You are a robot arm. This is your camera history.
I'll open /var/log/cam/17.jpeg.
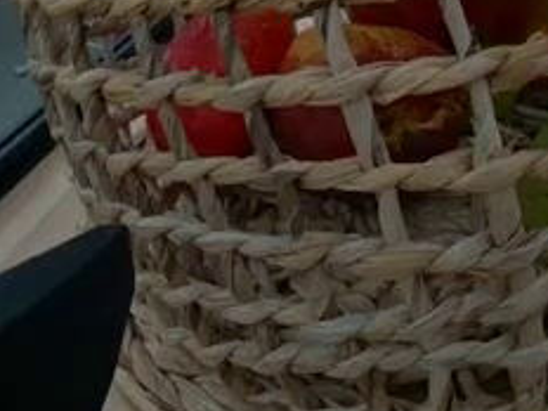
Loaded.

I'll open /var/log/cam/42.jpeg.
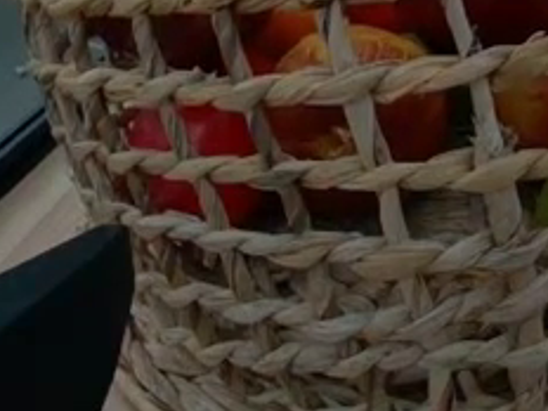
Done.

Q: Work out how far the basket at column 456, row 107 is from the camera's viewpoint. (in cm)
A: Approx. 18.3cm.
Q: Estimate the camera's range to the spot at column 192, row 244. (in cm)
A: Approx. 22.4cm.
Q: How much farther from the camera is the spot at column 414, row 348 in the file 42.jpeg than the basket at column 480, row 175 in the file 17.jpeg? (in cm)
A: 3.0cm.
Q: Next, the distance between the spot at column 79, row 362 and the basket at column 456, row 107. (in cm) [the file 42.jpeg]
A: Approx. 12.1cm.
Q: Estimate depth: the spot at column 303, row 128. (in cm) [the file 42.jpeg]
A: Approx. 19.6cm.
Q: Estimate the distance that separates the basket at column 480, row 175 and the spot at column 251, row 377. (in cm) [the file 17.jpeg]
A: Approx. 11.1cm.
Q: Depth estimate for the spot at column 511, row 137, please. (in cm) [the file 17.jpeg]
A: Approx. 17.7cm.
